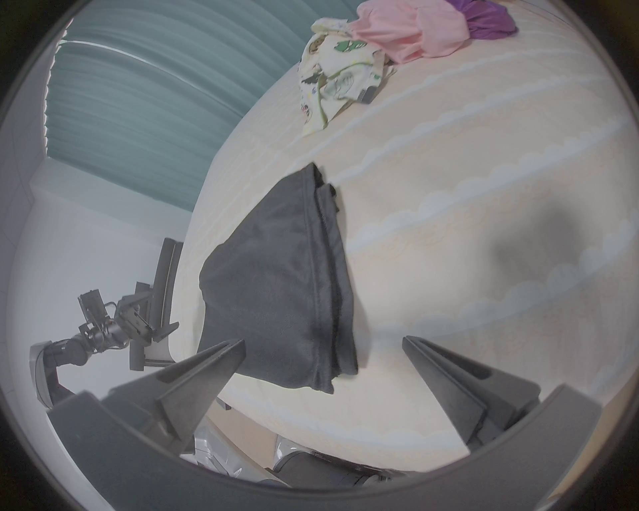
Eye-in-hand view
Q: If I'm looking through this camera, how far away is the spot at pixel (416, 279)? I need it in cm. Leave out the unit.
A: 10.3
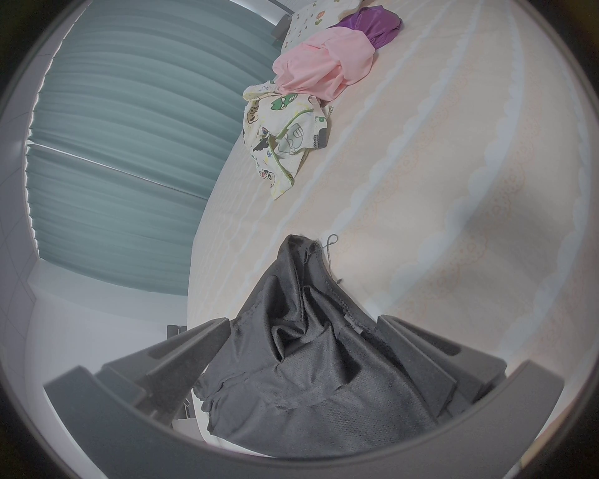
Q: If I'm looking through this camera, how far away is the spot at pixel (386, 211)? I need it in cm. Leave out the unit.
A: 11.9
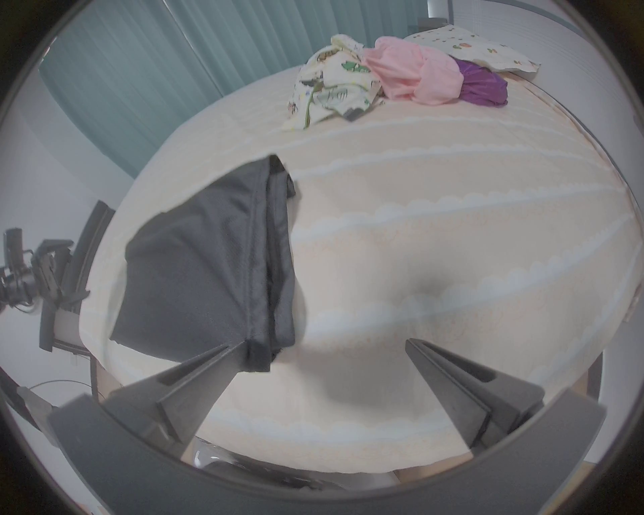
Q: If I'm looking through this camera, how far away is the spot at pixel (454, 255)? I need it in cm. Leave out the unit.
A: 10.9
